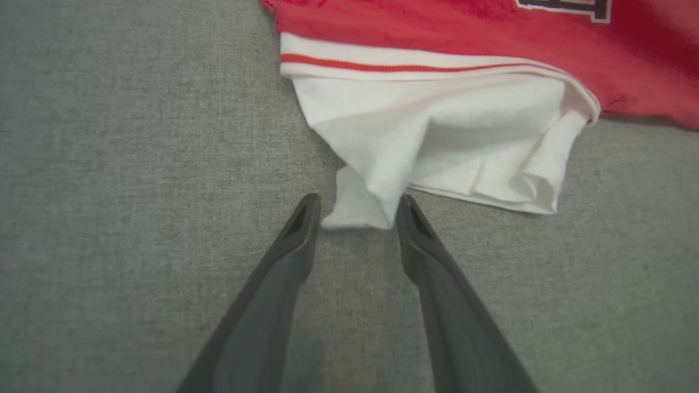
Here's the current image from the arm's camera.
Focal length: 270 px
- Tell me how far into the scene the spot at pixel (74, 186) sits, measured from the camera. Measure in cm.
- 8.7 cm.
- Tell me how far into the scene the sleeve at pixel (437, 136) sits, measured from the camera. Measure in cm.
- 10.5 cm.
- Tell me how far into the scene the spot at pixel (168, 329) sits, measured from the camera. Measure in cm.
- 8.0 cm.
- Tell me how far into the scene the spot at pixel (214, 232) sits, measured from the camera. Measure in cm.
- 9.1 cm.
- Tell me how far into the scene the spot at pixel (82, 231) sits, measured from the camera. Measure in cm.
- 8.3 cm.
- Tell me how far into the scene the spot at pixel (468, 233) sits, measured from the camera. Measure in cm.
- 10.5 cm.
